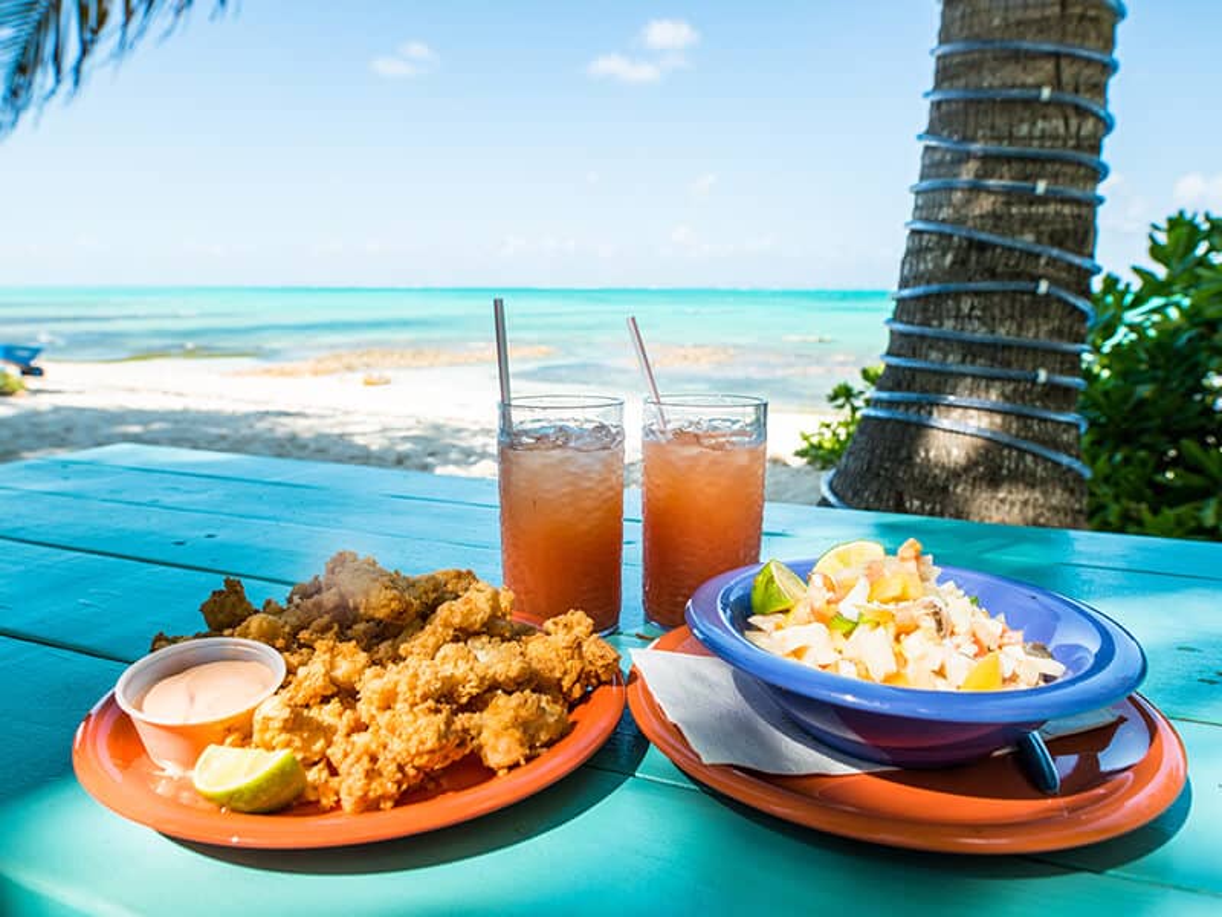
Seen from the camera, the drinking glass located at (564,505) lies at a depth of 0.79 metres.
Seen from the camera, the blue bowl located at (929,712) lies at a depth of 0.55 metres.
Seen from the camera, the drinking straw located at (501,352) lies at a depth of 0.78 metres.
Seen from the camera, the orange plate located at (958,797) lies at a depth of 0.58 metres.
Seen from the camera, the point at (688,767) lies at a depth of 0.60 metres.
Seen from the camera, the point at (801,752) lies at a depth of 0.61 metres.
